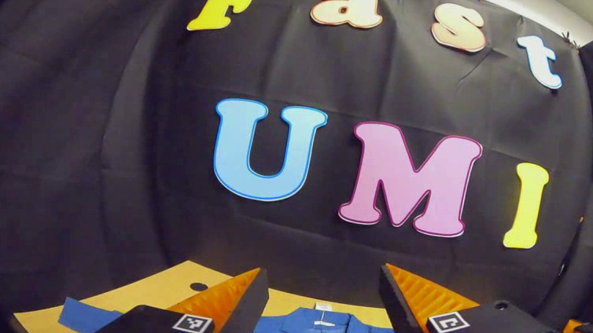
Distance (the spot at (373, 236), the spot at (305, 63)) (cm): 62.0
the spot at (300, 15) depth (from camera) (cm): 73.0
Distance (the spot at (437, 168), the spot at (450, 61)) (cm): 37.8
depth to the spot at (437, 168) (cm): 59.6
